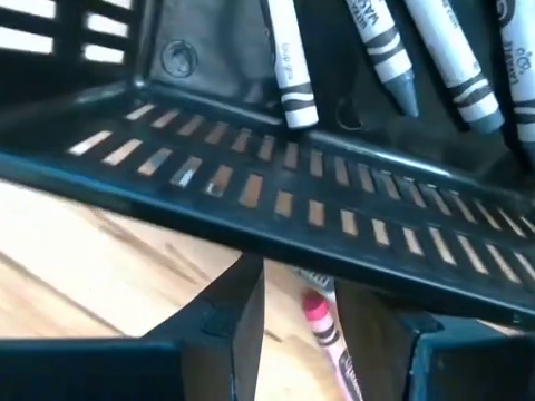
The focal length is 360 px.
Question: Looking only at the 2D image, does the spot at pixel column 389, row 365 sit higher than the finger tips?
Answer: no

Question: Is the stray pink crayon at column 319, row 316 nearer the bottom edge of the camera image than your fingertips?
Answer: yes

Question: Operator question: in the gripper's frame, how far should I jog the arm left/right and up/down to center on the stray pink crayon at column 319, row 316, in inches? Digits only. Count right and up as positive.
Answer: [0.3, -1.2]

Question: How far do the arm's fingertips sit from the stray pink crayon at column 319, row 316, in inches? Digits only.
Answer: 1.3

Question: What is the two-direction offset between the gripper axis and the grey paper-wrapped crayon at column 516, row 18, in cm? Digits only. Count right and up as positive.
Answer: [5.3, 6.7]

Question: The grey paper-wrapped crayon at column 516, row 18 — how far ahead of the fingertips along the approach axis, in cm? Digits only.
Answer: 0.6

